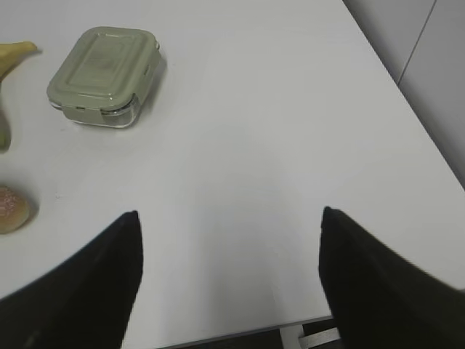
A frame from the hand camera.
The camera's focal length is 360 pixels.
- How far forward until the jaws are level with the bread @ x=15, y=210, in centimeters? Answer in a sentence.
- In the pointing direction, the distance still to close between the jaws and the bread @ x=15, y=210 is 19.6 centimeters.
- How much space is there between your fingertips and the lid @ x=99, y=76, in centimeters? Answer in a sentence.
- The straight-line distance between the gripper tips and the lid @ x=99, y=76 is 34.5 centimeters.
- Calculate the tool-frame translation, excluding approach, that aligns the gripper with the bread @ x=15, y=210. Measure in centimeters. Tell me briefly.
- Move 20.0 centimeters to the left and 10.9 centimeters down.
